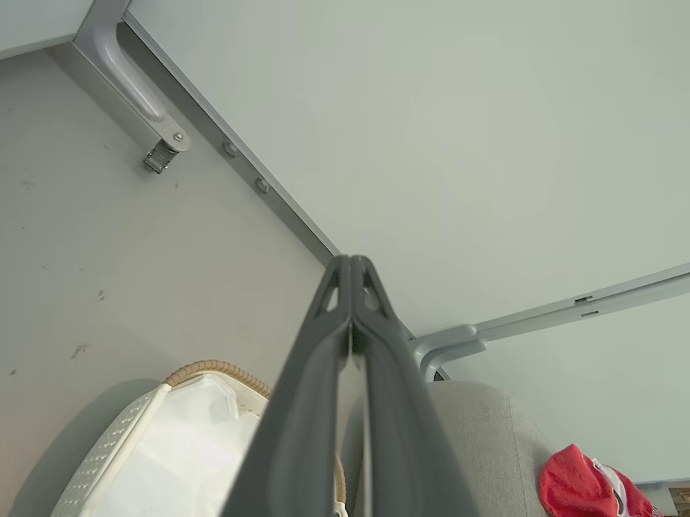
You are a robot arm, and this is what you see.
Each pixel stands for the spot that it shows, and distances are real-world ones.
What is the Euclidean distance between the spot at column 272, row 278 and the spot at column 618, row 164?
Roughly 68.3 centimeters
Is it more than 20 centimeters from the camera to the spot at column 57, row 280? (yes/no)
Yes
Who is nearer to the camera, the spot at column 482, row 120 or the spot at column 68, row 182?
The spot at column 68, row 182
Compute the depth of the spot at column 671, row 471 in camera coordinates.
Roughly 110.8 centimeters
